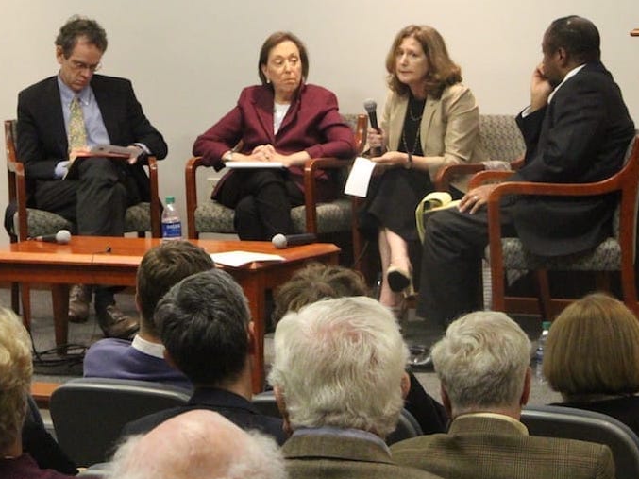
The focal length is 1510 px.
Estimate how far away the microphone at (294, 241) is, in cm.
524.2
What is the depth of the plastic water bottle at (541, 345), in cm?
528.9
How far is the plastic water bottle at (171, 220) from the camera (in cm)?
574.6
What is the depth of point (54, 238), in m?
5.47
